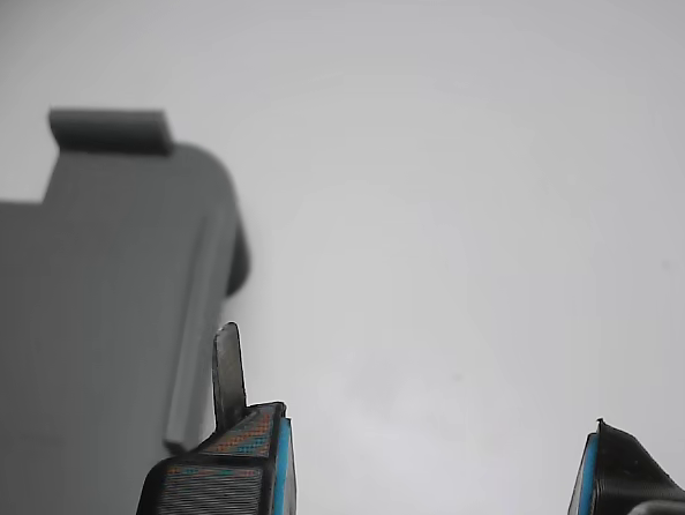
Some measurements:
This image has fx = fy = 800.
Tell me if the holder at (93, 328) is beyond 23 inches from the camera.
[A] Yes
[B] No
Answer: B
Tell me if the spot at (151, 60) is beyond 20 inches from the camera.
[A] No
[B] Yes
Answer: A
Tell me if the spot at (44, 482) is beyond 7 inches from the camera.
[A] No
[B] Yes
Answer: B
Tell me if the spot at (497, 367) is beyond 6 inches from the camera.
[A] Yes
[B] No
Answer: A
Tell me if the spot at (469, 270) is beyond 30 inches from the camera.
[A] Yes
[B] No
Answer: B
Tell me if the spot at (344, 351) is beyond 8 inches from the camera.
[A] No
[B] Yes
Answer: B
